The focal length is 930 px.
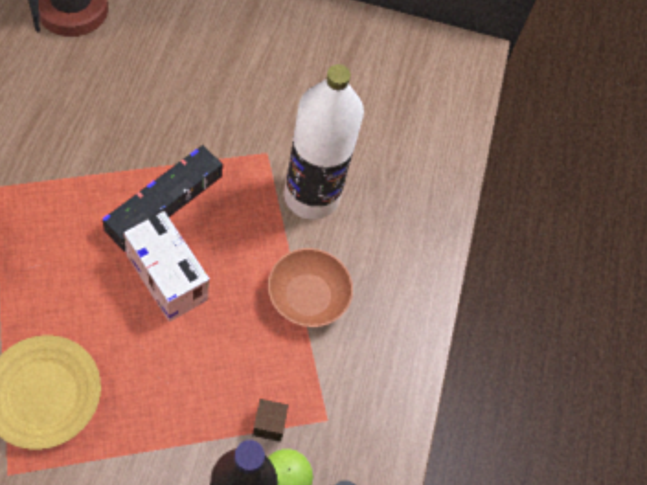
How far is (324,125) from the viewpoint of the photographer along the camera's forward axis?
1223 mm

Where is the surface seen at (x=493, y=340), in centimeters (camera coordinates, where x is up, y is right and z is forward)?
(-23.8, 41.4, 233.6)

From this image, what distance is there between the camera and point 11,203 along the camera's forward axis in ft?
4.543

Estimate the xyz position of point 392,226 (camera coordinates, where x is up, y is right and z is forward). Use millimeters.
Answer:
(25, 106, 1447)

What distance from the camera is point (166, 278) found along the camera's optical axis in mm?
1280

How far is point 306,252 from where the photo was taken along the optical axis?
137.6 centimetres

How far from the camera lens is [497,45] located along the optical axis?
1.641 metres

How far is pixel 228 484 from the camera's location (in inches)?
40.14

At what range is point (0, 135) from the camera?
143.6 cm

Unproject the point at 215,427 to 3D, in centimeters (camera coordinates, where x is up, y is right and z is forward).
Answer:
(-24.8, -14.5, 127.2)

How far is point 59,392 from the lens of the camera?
49.66 inches

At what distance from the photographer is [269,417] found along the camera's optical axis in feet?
4.089
